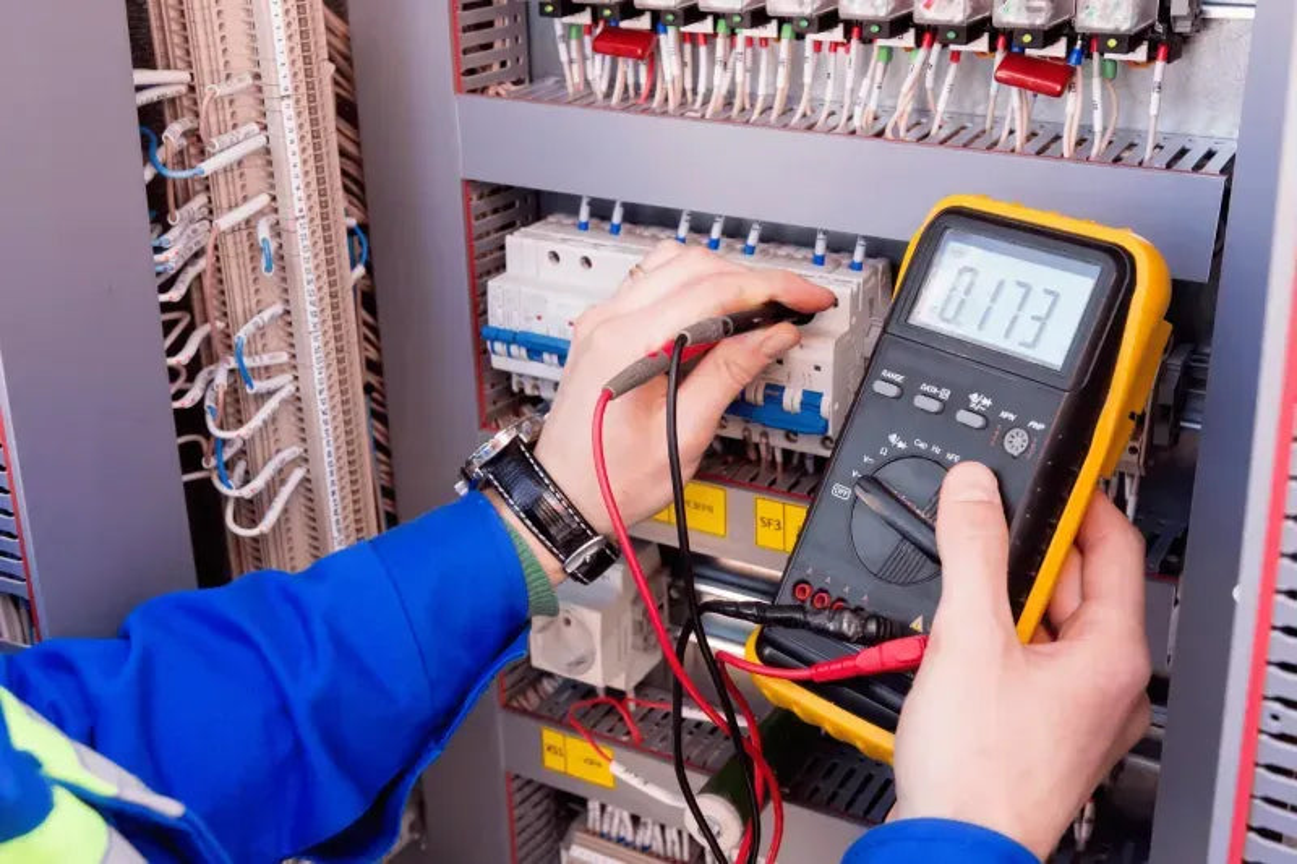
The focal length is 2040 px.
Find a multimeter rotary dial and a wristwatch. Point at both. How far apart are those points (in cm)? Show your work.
Multimeter rotary dial: at (898, 521), depth ≈ 74.6 cm
Wristwatch: at (537, 501), depth ≈ 81.5 cm
Gap across the image ≈ 13.6 cm
Depth gap = 81.5 − 74.6 = 6.9 cm
Straight-line distance = √(gap across the image² + depth gap²) = √(13.6² + 6.9²) = 15.3 cm
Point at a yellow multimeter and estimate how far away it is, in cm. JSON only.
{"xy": [986, 396], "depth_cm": 74.7}
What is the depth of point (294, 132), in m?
0.870
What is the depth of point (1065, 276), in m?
0.737
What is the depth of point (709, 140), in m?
0.837
